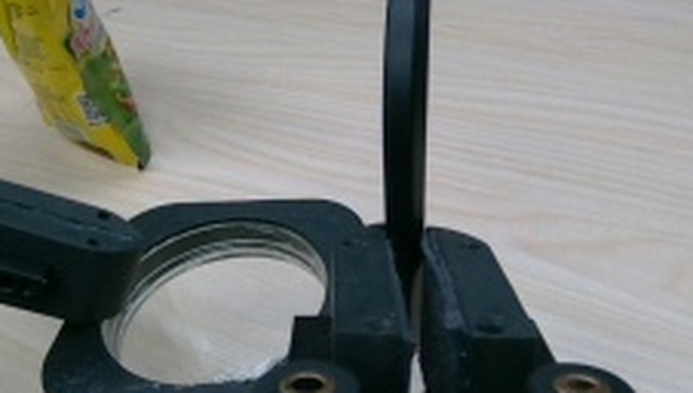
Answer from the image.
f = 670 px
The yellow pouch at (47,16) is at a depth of 309 millimetres.
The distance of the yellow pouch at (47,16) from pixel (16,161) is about 112 millimetres.
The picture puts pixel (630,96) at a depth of 365 millimetres.
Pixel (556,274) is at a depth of 269 millimetres.
